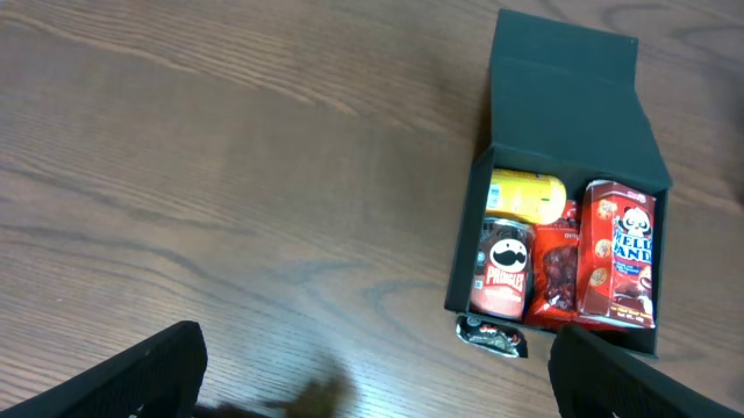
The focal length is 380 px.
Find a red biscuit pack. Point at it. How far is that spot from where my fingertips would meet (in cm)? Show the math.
Where the fingertips would meet: at (370, 342), depth ~ 9.5 cm
Red biscuit pack: at (613, 283), depth ~ 37.2 cm
Ahead = object depth - fingertip depth = 37.2 - 9.5 = 27.7 cm
Right of the fingertips ~ 23.8 cm
Down from the fingertips ~ 4.1 cm
Total distance = sqrt(ahead**2 + right**2 + down**2) = sqrt(27.7**2 + 23.8**2 + 4.1**2) = 36.7 cm
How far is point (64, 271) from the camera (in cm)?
44.7
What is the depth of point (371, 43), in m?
0.514
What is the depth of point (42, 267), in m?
0.447
